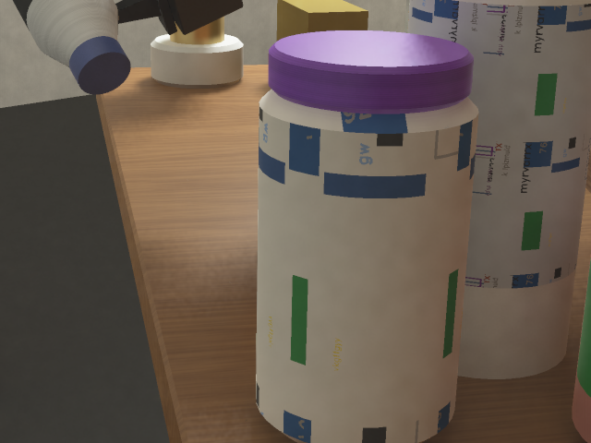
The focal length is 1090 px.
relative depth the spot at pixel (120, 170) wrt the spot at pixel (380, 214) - 354 mm
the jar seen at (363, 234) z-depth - 350 mm
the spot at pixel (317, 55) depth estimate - 351 mm
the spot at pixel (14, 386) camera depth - 2048 mm
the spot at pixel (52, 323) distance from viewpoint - 2309 mm
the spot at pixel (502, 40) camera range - 396 mm
